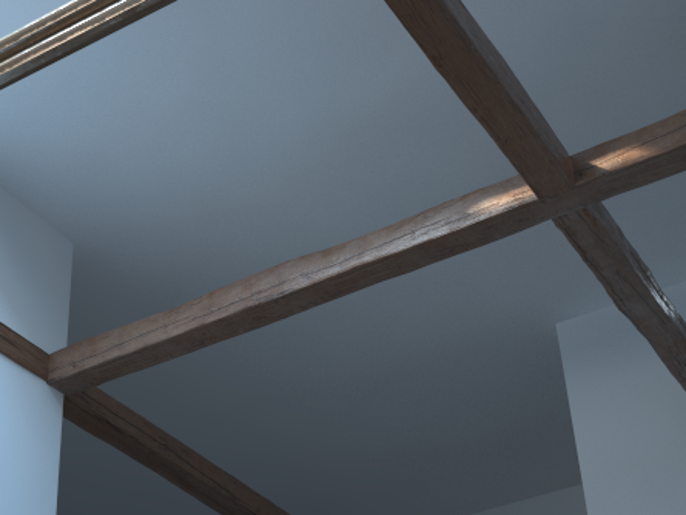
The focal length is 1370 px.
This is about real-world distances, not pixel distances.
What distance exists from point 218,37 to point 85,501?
3863 millimetres

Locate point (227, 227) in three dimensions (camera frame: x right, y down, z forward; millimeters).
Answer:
(-491, -127, 5787)

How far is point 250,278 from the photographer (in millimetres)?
5008

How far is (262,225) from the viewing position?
5789mm

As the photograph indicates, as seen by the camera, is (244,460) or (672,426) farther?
(244,460)

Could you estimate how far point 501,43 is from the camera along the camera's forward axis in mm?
4996

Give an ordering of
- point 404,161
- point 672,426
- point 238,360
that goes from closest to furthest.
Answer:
point 404,161 < point 672,426 < point 238,360

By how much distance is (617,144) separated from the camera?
4.48 meters

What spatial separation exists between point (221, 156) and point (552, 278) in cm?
172

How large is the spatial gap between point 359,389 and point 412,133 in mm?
1977

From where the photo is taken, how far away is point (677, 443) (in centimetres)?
595

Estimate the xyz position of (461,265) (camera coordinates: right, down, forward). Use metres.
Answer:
(0.52, 0.04, 6.12)

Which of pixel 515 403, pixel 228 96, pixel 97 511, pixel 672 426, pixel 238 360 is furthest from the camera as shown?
pixel 97 511

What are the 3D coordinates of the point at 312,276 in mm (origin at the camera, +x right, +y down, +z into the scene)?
(-111, 69, 4857)

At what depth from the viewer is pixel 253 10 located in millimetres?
4777

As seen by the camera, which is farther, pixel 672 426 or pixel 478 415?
pixel 478 415

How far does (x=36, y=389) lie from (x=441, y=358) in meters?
2.27

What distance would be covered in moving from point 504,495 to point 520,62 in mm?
3675

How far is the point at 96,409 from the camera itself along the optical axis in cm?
553

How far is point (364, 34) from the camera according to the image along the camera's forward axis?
4.91 meters

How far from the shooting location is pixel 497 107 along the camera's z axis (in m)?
4.14

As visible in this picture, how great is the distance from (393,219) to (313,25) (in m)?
1.20

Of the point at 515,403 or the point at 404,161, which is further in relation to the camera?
the point at 515,403
